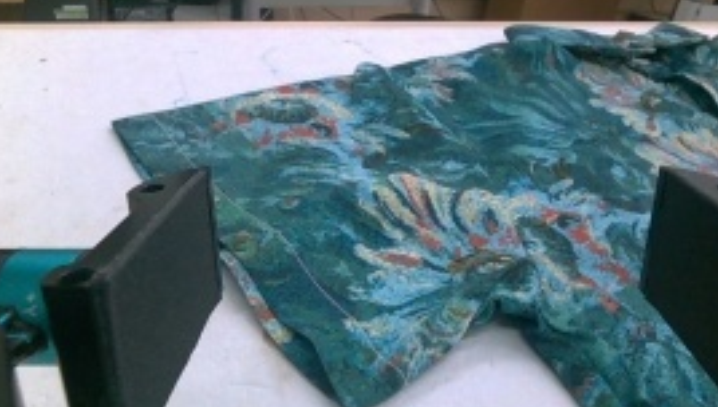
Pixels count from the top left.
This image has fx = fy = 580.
nearer to lens (the surface at 403,220 / the surface at 143,245) - The surface at 143,245
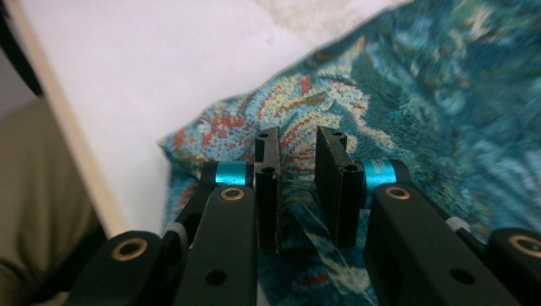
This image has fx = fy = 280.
nearer to lens (the surface at 121,276 / the surface at 463,193) - The surface at 121,276
